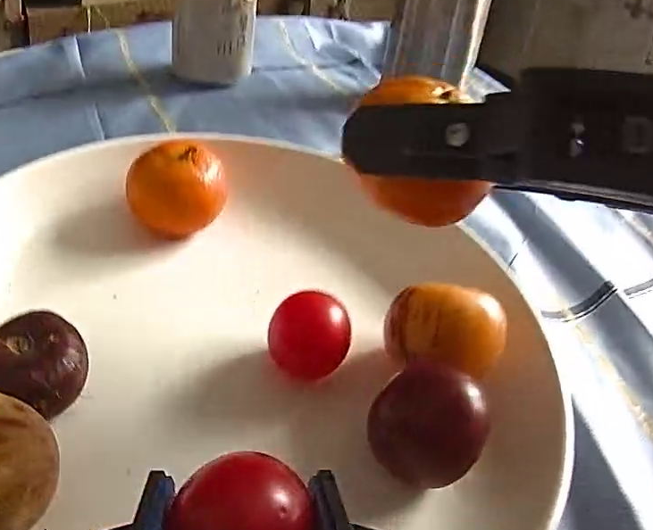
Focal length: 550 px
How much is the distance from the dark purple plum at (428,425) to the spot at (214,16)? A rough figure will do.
13 inches
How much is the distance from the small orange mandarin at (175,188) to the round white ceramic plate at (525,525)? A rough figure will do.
7 inches
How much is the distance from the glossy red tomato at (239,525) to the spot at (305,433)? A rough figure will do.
3 inches
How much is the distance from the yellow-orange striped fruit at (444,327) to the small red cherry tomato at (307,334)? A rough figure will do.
2 inches
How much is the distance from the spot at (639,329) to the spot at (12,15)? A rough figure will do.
50 inches
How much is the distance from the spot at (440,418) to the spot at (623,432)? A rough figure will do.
5 inches
